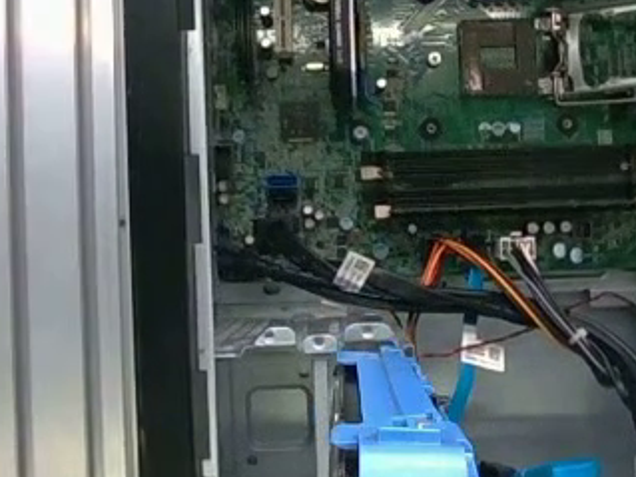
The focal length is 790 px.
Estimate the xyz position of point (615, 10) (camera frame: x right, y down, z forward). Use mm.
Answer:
(159, -121, 414)

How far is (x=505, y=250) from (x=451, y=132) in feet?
0.237

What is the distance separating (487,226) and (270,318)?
126mm

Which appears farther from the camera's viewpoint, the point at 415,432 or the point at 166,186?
the point at 166,186

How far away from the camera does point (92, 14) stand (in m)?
0.455

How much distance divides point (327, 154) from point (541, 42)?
0.433ft

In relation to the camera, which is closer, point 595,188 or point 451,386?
point 451,386

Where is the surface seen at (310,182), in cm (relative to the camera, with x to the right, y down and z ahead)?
(-0.4, -3.0, 43.0)

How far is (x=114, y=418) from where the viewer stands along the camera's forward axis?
0.451 metres

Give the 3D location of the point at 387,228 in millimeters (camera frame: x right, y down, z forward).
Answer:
(38, -5, 425)

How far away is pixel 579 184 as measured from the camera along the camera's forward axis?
1.377 ft

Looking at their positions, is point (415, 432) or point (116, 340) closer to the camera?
point (415, 432)

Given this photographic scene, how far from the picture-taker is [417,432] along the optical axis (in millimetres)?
139

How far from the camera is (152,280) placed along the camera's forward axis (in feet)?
0.907

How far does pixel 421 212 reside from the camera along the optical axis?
42.1cm

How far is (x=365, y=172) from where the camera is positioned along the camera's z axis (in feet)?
1.348

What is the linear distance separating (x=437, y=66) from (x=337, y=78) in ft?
0.287

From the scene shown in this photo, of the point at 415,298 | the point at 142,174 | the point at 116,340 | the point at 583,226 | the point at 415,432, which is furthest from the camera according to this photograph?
the point at 116,340

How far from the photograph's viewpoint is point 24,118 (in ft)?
1.496

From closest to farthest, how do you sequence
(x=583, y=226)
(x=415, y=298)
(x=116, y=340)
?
(x=415, y=298)
(x=583, y=226)
(x=116, y=340)

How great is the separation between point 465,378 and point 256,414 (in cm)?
12.4

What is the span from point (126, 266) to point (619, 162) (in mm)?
278

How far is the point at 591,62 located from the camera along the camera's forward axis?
0.424 metres
